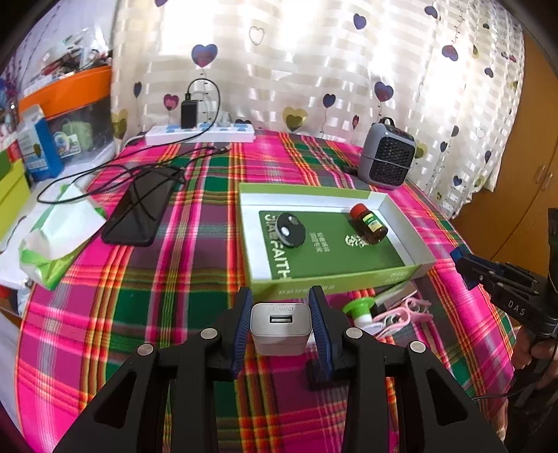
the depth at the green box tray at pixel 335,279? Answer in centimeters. approximately 18.5 cm
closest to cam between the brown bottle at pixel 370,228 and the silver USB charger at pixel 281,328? the silver USB charger
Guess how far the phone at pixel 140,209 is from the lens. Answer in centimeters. approximately 23.5 cm
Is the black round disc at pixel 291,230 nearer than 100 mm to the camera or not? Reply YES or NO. NO
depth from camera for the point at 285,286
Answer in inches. approximately 7.0 in
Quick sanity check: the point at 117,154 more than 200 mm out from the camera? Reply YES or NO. YES
